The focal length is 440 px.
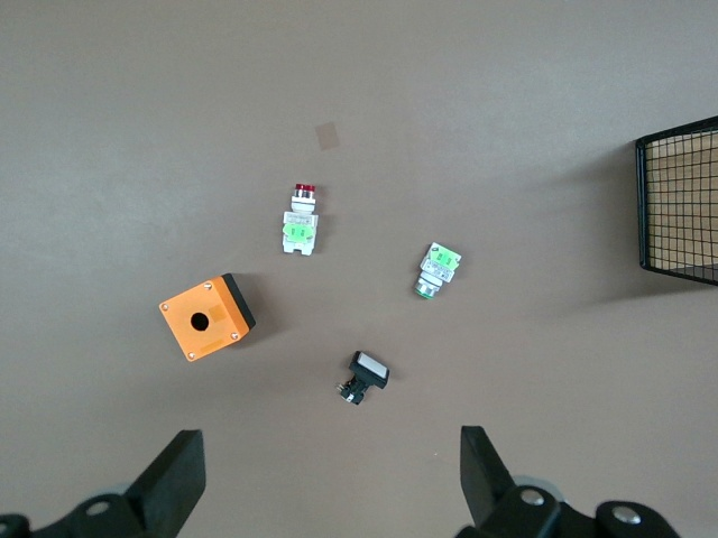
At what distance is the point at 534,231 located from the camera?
53.0 centimetres

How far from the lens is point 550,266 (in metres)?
0.536

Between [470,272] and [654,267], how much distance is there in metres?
0.220

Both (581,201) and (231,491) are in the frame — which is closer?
(581,201)

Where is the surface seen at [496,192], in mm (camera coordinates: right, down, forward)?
(162, -99, 524)

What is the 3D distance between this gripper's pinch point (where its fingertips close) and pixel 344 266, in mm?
388

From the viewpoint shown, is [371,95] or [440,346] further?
[440,346]

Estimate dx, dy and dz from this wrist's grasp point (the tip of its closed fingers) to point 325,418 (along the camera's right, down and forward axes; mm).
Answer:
(-38, 131, 413)

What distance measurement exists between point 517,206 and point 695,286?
243 mm

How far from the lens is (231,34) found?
50.8cm

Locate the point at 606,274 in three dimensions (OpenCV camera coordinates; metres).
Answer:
(0.302, 0.000, 0.534)

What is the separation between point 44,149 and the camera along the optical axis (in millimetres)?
537

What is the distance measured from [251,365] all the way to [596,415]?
1.492ft

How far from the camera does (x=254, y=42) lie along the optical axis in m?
0.509

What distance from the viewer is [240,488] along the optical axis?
59.9cm

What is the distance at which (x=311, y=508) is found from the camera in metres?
0.600

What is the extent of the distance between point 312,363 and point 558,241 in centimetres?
34.5

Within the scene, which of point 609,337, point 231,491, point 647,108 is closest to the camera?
point 647,108

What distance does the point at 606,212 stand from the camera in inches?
20.59

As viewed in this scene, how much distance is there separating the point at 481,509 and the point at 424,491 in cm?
52.4

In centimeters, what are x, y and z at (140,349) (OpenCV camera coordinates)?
(-29.4, 10.0, 57.3)

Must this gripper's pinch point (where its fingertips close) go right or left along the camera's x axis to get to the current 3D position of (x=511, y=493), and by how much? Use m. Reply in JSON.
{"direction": "right", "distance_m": 0.047}

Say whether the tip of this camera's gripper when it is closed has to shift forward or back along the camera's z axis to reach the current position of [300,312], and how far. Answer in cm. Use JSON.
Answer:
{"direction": "forward", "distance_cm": 39.2}

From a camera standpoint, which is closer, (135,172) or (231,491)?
(135,172)

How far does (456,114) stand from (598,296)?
0.285 m

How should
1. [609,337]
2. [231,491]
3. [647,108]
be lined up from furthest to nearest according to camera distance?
[231,491] → [609,337] → [647,108]

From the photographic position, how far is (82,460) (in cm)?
60.2
